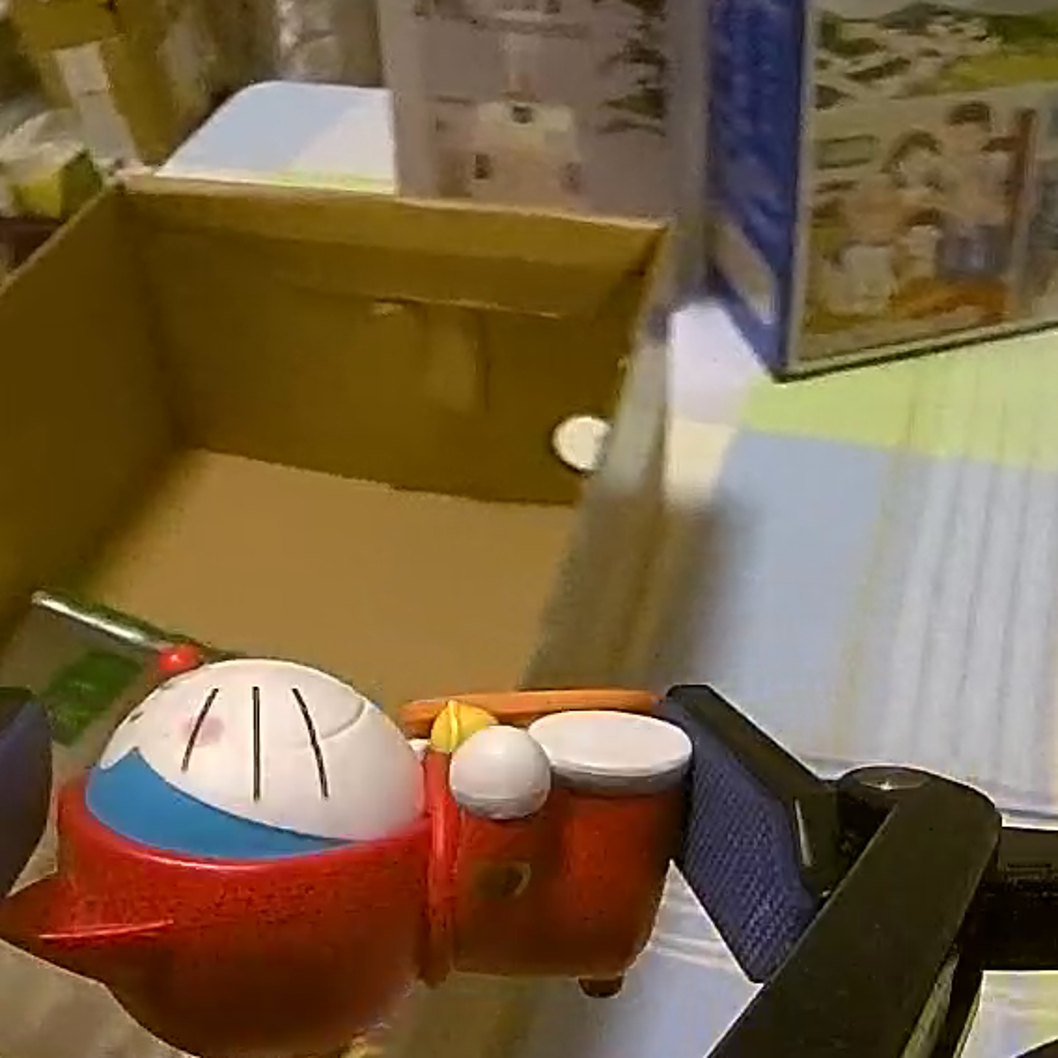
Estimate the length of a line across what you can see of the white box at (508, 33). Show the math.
Actual size ≈ 14.0 cm
Endpoints: (377, 29), (700, 40)
Size in pixels = √((700 − 377)² + (40 − 29)²) = 323 px
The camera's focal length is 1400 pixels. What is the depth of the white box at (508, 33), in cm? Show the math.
Distance = focal length × actual size / size in pixels = 1400 × 14.0 / 323 = 60.7 cm
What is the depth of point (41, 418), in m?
0.483
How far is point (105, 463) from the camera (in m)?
0.526
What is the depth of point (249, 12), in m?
1.701
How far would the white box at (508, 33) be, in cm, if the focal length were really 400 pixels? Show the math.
Distance = focal length × actual size / size in pixels = 400 × 14.0 / 323 = 17.3 cm
